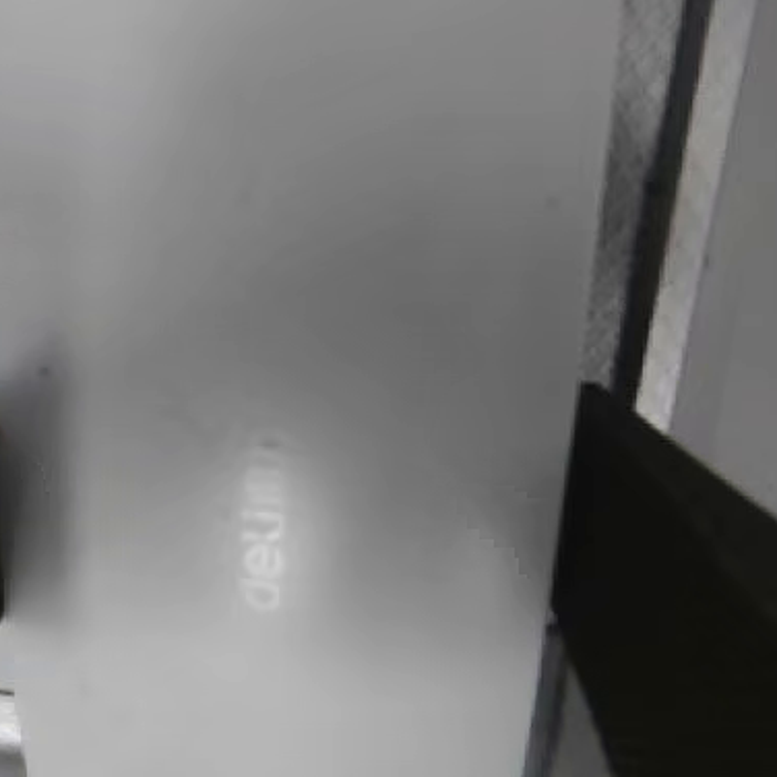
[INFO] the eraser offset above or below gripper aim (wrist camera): Up 0.027m.
